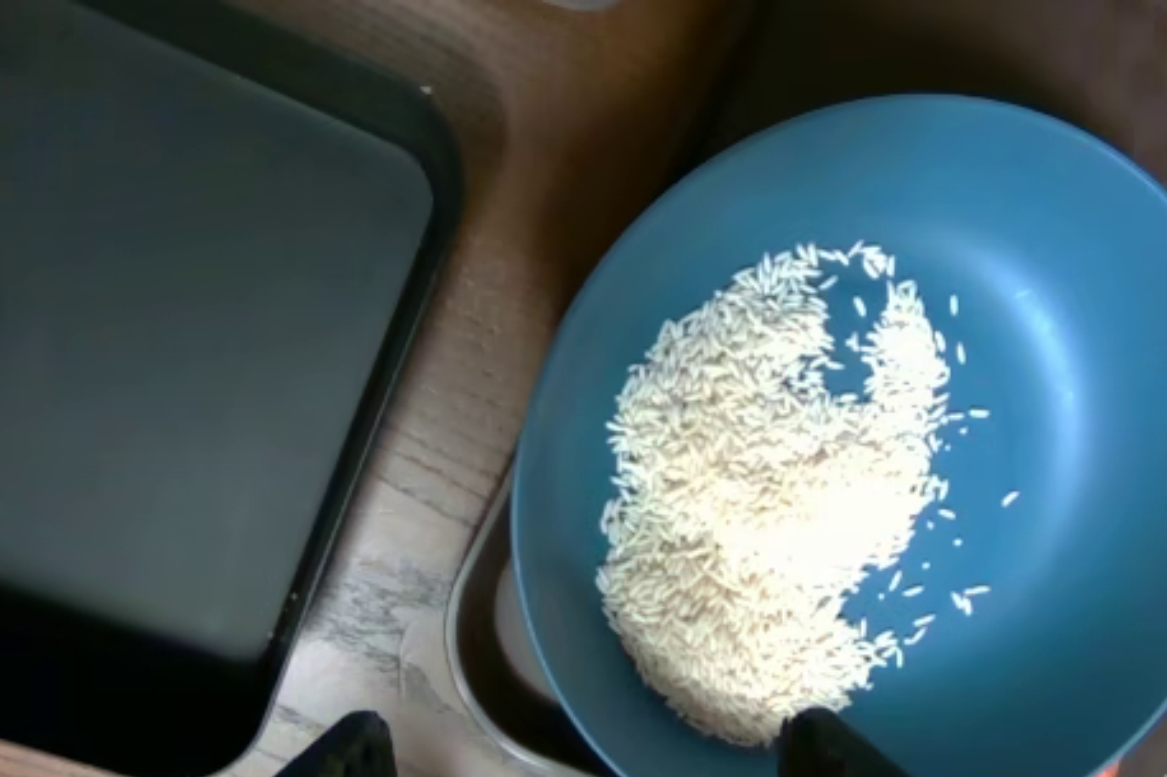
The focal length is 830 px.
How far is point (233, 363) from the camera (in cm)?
23.1
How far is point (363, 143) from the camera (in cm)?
22.4
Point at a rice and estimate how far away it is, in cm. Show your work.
Location: (773, 480)
Edge pixels: (752, 745), (792, 250)
Span in pixels = sqrt((792 - 752)^2 + (745 - 250)^2) = 497 px
Physical span ≈ 14.9 cm
Depth = focal length * physical span / span in pixels = 830 * 14.9 / 497 = 24.9 cm
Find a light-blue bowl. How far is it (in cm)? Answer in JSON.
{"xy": [1028, 225], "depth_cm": 22.4}
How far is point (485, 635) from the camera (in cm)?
25.4
